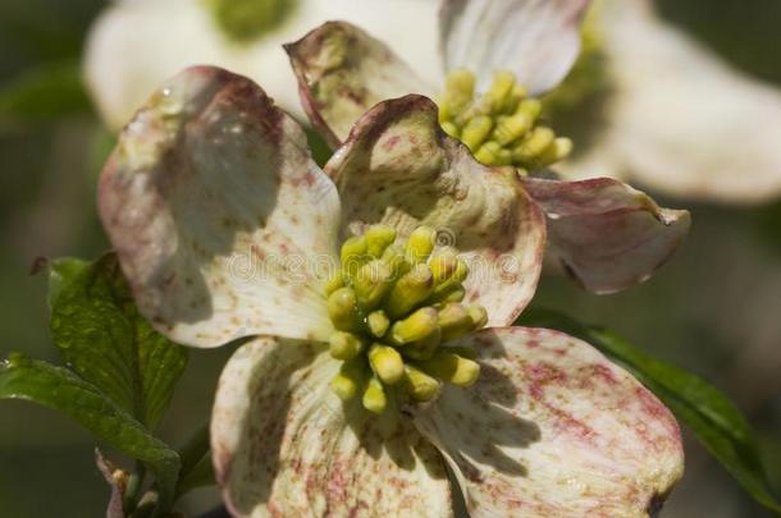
1. How much is the width of the pink-spotted petal near 219,212?
2.1 centimeters.
2. How much distance separates the camera from the small green bud near 452,368?
16.9 centimeters.
3. i need the depth for the green leaf near 112,338
16.8 centimeters.
